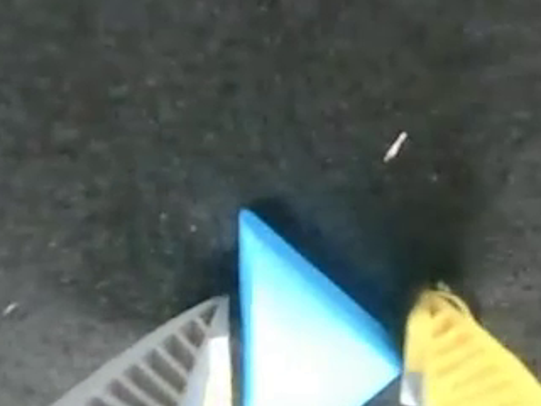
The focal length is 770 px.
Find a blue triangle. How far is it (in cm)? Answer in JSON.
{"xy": [318, 357], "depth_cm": 10.9}
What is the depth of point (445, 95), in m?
0.102
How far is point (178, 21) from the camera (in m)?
0.095
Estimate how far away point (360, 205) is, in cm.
10.8
